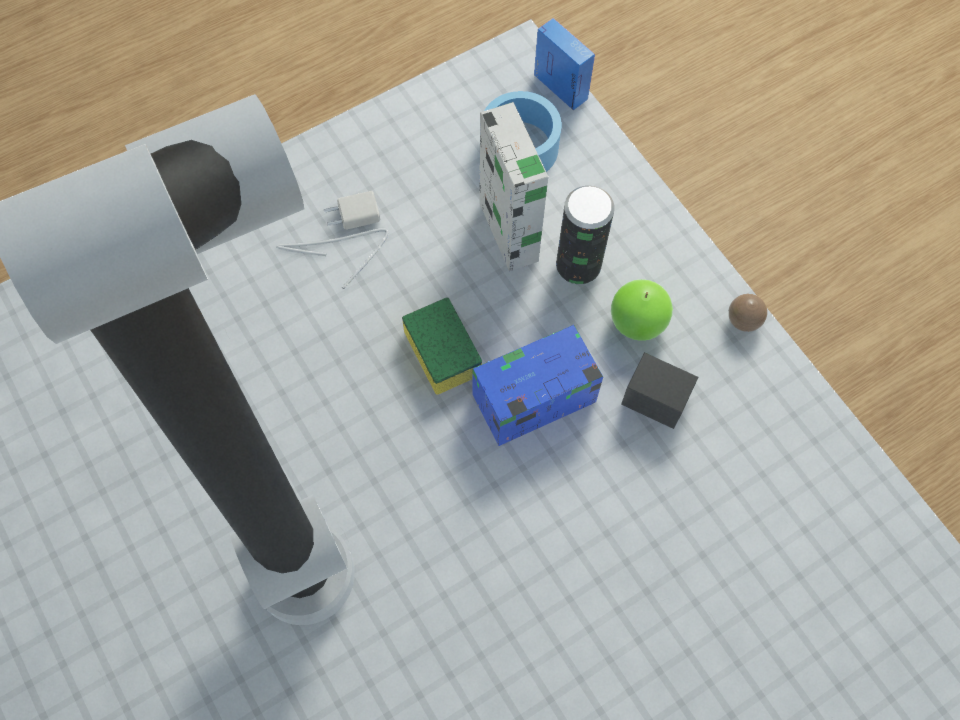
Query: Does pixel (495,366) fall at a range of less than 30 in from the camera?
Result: No.
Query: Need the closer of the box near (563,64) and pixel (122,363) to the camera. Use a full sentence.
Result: Checking the box near (563,64) against pixel (122,363), the one with less depth is pixel (122,363).
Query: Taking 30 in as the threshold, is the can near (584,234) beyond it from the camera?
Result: Yes.
